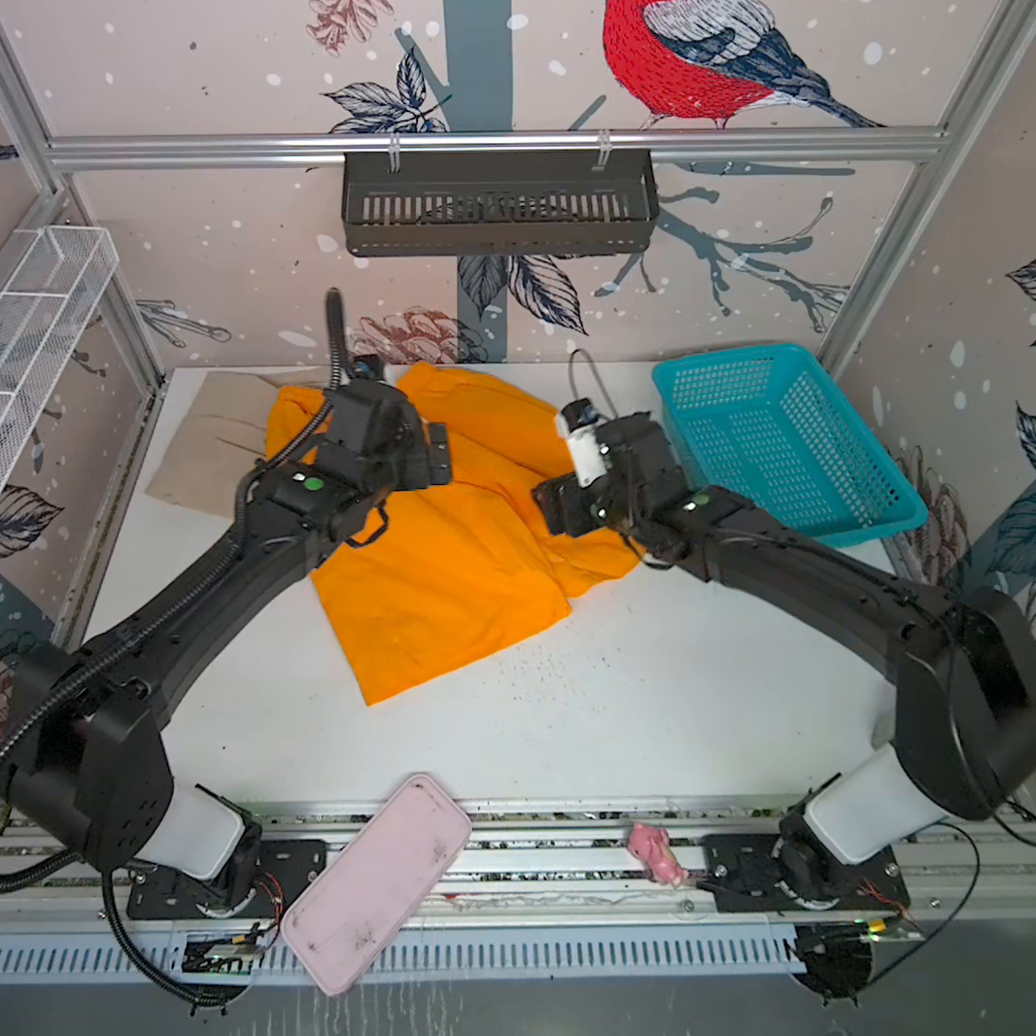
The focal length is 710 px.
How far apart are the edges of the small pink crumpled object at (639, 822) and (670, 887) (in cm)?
6.5
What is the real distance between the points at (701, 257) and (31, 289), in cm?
94.7
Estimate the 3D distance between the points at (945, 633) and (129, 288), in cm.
113.5
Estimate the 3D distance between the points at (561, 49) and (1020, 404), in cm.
69.4
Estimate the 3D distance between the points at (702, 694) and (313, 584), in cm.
51.9
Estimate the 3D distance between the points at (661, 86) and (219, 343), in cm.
80.2
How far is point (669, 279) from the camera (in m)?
1.144
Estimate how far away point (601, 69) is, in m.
0.903
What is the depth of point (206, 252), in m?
1.088
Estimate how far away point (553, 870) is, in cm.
75.9
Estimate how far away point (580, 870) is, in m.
0.755
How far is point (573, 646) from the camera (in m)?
0.915
